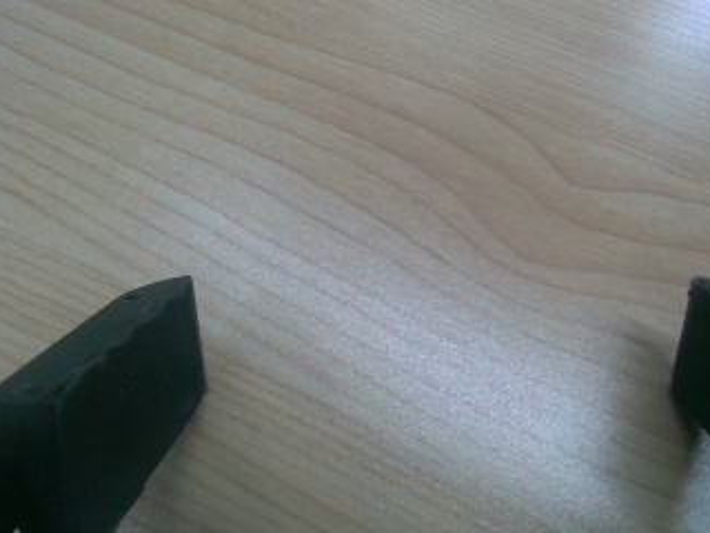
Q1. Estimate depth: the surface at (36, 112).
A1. 135 millimeters.

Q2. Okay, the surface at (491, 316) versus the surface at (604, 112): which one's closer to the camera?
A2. The surface at (491, 316).

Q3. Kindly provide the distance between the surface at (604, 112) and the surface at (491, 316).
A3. 67 millimeters.

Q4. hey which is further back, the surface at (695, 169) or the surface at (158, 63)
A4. The surface at (158, 63).

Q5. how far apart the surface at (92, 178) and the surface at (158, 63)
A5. 41 millimeters.

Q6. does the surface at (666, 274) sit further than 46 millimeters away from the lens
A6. Yes.

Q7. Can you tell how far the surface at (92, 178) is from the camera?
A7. 124 millimeters.

